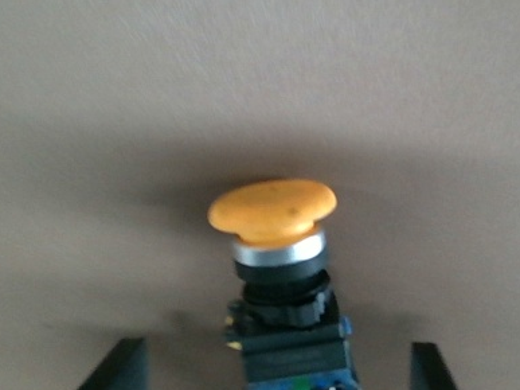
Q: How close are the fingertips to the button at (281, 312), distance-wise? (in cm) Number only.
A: 1.8
